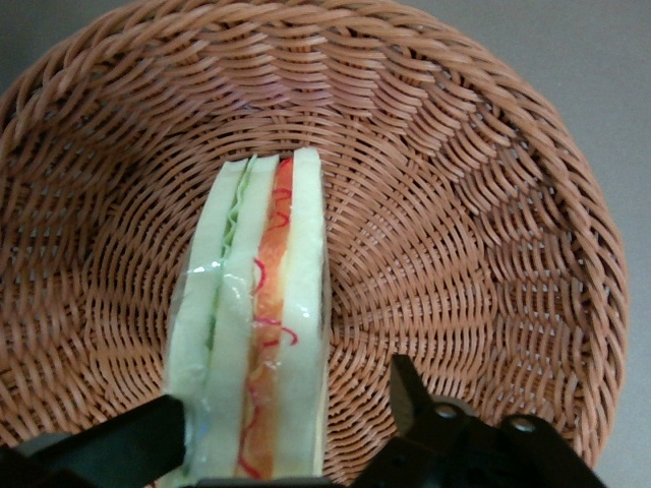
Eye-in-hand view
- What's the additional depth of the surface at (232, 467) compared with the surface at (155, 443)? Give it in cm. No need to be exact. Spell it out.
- Three centimetres
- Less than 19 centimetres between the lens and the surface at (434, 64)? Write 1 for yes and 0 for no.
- 1
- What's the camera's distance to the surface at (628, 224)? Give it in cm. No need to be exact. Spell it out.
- Twenty-one centimetres
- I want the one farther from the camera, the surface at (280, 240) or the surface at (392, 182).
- The surface at (392, 182)
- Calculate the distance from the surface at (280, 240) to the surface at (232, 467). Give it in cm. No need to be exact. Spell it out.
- Eight centimetres
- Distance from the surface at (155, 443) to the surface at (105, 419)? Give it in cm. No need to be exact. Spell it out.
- Fourteen centimetres
